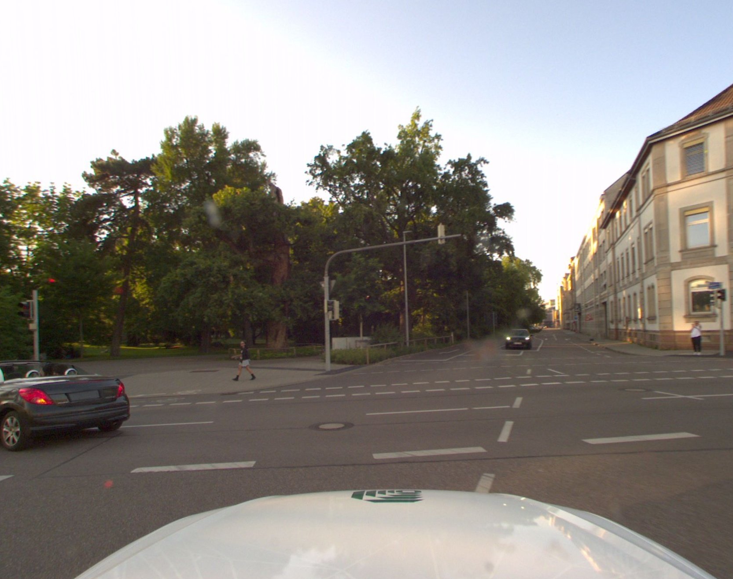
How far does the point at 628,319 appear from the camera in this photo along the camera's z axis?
116ft

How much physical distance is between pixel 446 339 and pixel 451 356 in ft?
51.2

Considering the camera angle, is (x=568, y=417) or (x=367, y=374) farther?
(x=367, y=374)

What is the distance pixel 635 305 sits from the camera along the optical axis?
32953 millimetres

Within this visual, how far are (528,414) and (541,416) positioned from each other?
28 centimetres

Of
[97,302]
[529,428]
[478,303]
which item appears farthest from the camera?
[478,303]

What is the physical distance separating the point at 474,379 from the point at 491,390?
2732 mm

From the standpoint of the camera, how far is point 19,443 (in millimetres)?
6426

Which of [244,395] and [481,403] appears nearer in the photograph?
[481,403]

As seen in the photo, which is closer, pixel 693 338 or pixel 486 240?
pixel 693 338

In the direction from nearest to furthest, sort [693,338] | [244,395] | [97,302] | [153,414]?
[153,414]
[244,395]
[693,338]
[97,302]

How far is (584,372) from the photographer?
47.5ft

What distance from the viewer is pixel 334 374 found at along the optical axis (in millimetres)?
17845

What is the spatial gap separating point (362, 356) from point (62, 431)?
16211mm

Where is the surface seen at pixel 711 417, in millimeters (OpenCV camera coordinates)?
(5732, 2100, 6721)

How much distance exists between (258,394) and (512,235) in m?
26.7

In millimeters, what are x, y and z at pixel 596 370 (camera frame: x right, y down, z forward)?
(8447, 2939, 15168)

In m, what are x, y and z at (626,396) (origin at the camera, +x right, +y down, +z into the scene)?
(5.85, 2.38, 9.23)

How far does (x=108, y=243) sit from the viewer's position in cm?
4332

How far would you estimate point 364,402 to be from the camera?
1015cm

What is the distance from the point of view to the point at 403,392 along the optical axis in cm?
1172

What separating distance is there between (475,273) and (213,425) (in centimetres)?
3193

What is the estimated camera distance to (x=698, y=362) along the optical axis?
16745mm
